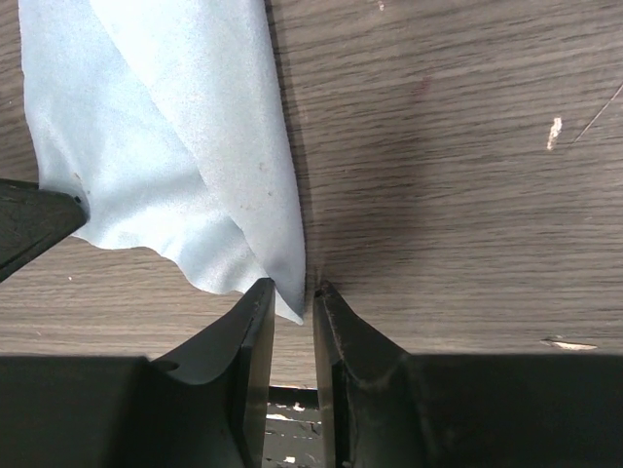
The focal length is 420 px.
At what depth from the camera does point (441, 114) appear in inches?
4.44

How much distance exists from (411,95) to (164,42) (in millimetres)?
74

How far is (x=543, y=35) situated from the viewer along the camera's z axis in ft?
0.325

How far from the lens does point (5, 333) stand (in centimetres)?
22.3

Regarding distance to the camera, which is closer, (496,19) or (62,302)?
(496,19)

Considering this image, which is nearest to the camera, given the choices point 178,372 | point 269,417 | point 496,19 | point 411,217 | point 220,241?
point 178,372

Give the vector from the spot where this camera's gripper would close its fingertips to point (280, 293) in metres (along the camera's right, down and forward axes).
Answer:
(-0.004, 0.002, 0.003)

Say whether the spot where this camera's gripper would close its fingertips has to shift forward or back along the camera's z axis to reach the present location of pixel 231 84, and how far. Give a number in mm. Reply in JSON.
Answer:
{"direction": "back", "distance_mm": 27}

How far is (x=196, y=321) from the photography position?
17.6 cm

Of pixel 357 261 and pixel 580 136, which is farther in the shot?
pixel 357 261

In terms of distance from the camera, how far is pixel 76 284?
188mm

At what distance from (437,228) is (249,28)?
3.07 inches

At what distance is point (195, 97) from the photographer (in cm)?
12.8

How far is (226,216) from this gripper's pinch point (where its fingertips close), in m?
0.034

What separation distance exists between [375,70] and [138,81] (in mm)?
74

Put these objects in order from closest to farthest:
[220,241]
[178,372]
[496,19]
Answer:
[178,372] → [496,19] → [220,241]

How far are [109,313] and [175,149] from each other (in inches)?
3.75

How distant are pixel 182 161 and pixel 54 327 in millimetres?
131

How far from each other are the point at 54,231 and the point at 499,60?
15.3cm

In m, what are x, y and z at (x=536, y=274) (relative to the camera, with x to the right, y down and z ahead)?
(0.067, 0.012, 0.126)

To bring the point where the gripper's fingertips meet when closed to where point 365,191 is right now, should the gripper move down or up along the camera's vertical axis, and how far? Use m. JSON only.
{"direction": "up", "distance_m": 0.033}

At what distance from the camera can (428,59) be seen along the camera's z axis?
108mm

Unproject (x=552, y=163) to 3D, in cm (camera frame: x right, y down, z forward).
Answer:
(6.3, -1.8, 11.1)

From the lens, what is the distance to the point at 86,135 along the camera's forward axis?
14.6 cm

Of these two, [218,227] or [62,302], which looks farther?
[62,302]

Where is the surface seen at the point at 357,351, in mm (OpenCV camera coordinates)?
(9, 23, 83)

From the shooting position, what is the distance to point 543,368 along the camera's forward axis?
0.034m
